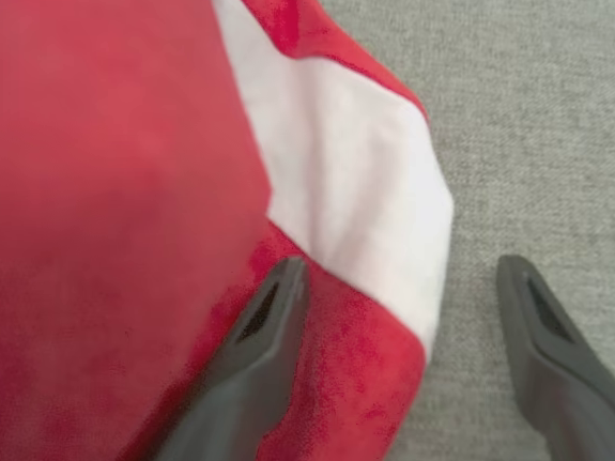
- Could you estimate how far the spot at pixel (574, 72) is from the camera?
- around 0.13 metres
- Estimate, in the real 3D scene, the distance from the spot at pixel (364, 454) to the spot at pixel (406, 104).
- around 0.07 metres
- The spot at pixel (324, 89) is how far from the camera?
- around 0.12 metres
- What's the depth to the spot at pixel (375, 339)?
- around 0.09 metres
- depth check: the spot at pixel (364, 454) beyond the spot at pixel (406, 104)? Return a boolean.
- false
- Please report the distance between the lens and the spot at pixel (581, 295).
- around 0.10 metres
